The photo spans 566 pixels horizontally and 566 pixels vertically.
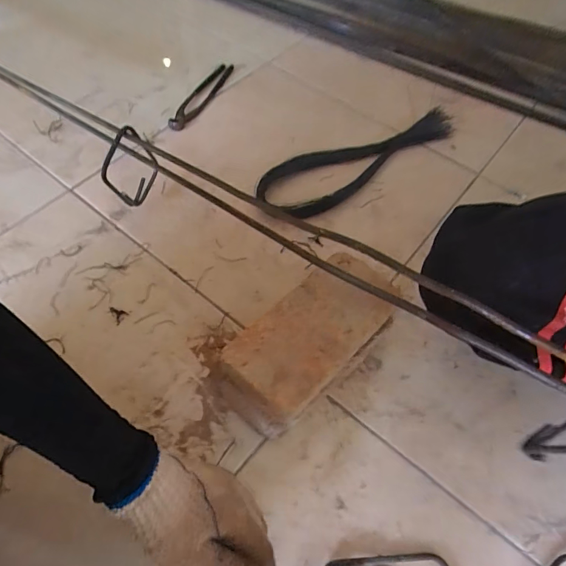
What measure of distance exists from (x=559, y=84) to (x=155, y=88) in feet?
2.793

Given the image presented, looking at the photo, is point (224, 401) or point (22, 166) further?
point (22, 166)

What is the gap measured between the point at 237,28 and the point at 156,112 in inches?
12.34

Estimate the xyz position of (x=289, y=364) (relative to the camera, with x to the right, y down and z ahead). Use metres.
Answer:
(0.007, 0.086, 0.441)

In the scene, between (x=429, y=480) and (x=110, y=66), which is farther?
(x=110, y=66)

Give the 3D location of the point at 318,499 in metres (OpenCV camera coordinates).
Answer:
(0.040, 0.244, 0.469)

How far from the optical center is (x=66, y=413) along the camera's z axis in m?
0.339

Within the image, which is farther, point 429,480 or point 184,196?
point 184,196

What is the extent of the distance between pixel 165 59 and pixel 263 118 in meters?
0.416

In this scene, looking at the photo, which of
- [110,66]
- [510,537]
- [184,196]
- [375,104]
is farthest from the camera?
[375,104]

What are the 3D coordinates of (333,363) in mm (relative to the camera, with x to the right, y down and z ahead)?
(55, 87, 449)

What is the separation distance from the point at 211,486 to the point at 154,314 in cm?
27.4

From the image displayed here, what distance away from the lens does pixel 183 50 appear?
101.1 cm

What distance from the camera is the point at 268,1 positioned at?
1.020 meters

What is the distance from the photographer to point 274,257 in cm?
63.0

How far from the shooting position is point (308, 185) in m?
0.733

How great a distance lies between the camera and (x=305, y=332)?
0.461m

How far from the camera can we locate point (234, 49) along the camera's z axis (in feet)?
3.138

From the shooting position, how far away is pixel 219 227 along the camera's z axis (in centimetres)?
65.7

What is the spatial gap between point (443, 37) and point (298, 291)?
80.5 cm

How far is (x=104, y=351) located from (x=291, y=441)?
26.7cm

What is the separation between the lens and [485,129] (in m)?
0.841

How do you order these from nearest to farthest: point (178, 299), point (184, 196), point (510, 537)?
1. point (510, 537)
2. point (178, 299)
3. point (184, 196)
